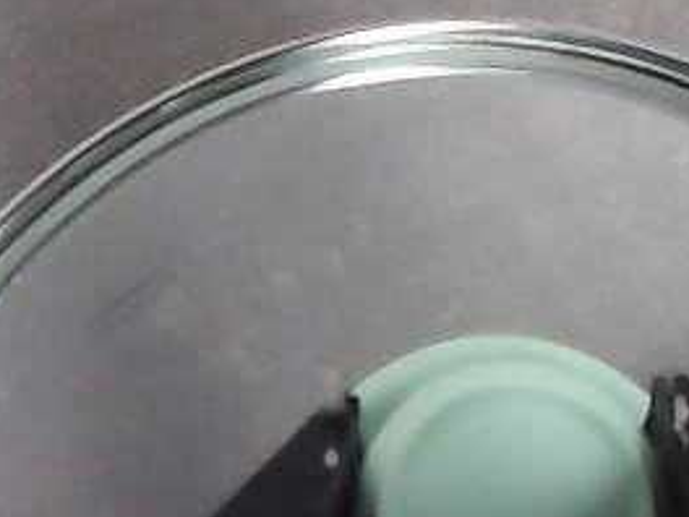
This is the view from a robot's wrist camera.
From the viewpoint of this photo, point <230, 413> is 15.5 inches away.
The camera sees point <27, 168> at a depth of 17.4 inches.
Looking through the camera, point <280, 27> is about 18.2 inches away.
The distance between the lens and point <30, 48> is 18.1 inches.
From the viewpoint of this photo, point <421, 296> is 16.3 inches away.
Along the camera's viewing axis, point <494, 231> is 16.3 inches out.
